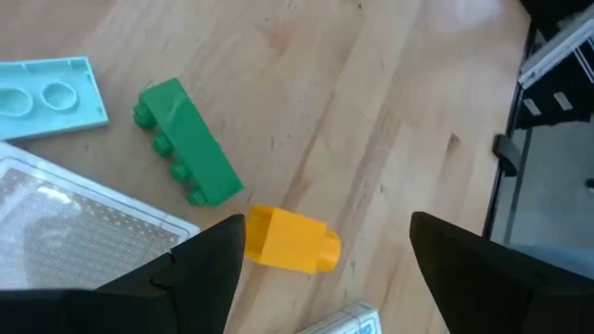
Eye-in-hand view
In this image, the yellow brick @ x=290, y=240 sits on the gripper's left.
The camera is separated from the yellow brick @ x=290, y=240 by 16.9 cm.
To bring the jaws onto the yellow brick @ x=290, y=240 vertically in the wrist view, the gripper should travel 3.9 cm down.
